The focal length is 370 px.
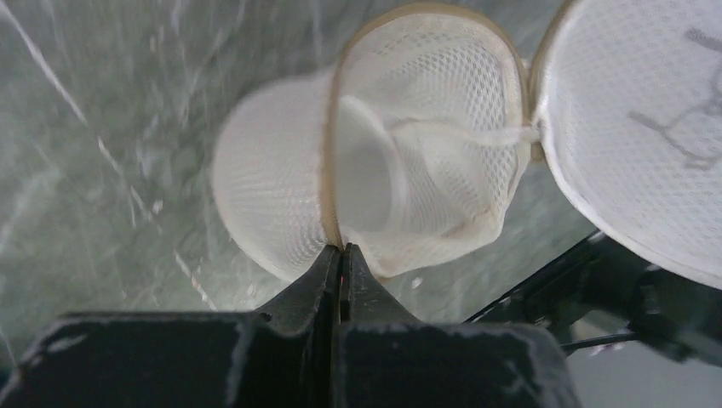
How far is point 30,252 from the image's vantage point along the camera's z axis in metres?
0.266

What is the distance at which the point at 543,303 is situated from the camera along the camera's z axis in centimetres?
41.6

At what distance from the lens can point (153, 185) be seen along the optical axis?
0.929 ft

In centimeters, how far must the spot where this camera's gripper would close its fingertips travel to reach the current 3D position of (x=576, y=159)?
12.1

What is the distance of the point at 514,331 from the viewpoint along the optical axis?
3.4 centimetres

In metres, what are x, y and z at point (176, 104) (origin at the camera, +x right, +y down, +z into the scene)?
(-0.140, -0.078, 0.279)

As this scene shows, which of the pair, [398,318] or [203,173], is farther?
[203,173]

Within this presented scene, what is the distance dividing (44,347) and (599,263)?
19.46 inches

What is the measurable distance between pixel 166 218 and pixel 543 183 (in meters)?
0.371

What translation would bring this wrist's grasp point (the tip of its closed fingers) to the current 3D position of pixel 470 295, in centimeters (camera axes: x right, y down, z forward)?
(12.4, 7.8, 24.4)

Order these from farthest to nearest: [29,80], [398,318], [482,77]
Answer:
1. [29,80]
2. [482,77]
3. [398,318]

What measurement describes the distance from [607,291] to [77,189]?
506 millimetres

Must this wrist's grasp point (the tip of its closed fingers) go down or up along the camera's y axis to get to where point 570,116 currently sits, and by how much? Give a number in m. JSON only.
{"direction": "up", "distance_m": 0.060}

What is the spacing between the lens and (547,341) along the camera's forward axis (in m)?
0.033

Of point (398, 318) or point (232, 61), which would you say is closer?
point (398, 318)

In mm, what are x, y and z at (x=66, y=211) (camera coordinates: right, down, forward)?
(-217, 4, 268)

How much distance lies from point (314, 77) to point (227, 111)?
0.250 ft

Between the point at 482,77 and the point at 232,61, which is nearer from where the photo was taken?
the point at 482,77

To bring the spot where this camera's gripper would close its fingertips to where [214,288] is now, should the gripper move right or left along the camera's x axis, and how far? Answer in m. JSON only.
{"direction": "left", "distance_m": 0.117}

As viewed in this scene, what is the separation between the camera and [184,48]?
274 millimetres

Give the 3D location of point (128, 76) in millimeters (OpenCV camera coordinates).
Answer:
(-170, -95, 266)

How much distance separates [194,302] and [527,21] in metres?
0.406

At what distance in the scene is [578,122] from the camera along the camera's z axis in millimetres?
172

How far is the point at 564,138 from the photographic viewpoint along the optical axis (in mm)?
175

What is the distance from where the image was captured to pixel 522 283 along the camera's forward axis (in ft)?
1.356

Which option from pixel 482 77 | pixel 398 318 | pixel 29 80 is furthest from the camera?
pixel 29 80

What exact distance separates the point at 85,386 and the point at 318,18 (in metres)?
0.319
